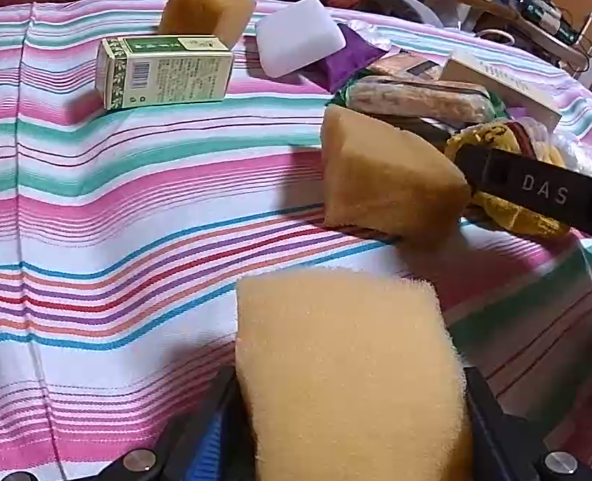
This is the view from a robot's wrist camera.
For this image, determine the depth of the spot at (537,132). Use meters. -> Approximately 0.210 meters
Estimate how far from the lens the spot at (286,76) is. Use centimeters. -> Approximately 29.5 centimeters
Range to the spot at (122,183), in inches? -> Approximately 7.0 inches
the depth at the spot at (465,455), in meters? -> Approximately 0.085 meters
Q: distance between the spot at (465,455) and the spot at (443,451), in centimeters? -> Approximately 0.6 centimeters
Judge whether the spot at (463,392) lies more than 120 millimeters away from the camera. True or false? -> False
